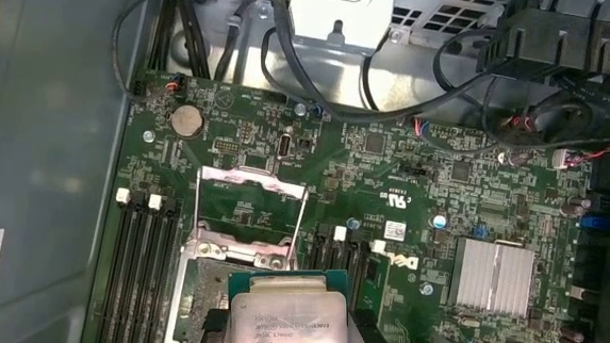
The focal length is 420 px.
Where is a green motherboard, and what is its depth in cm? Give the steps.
Position in the image: (400, 211)
Edges: (107, 219), (571, 261)
Span in pixels = √((571 − 107)² + (261 − 219)²) = 466 px
True span ≈ 30.0 cm
Depth = focal length × true span ÷ span in pixels = 420 × 30.0 ÷ 466 = 27.0 cm
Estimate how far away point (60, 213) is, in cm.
21.8
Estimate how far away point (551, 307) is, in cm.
26.6
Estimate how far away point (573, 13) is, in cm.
20.2
